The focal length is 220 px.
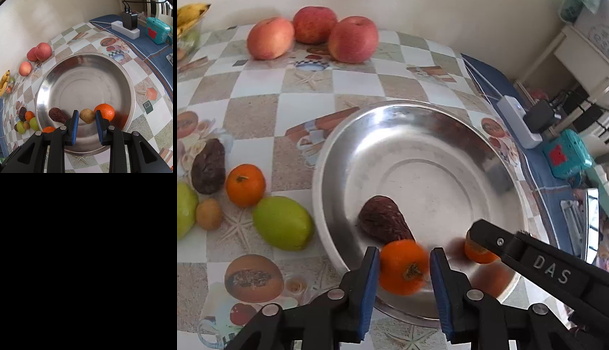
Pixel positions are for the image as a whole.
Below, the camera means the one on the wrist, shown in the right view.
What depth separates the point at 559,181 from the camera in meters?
0.378

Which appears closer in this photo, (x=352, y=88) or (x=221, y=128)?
(x=221, y=128)

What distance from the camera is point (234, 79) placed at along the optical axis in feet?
0.726

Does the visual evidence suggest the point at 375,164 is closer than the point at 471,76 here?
Yes

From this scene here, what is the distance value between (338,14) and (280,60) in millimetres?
195

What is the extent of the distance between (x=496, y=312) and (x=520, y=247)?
0.044 meters

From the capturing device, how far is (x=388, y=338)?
0.149m

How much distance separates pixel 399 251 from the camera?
0.127 m

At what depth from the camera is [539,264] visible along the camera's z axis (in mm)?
76

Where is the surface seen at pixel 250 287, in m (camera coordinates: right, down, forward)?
(-0.117, 0.088, 0.134)

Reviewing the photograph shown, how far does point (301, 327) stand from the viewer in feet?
0.202

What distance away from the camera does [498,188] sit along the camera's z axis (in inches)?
10.29

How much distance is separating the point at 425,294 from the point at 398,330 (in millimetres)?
42

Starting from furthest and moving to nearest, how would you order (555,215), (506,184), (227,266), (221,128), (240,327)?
(555,215) > (506,184) > (221,128) > (227,266) > (240,327)

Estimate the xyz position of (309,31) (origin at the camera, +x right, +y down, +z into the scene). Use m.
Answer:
(-0.138, -0.238, 0.285)

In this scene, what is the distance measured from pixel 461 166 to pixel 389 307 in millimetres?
196

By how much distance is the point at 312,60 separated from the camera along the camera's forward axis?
0.289m

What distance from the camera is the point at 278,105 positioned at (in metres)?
0.223

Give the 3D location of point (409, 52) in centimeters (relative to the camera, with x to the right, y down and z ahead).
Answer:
(2.9, -24.5, 39.0)

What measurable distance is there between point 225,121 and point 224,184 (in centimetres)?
8.3

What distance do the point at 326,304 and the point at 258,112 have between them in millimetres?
228

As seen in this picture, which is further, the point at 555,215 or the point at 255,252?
the point at 555,215

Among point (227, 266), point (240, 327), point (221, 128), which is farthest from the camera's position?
point (221, 128)
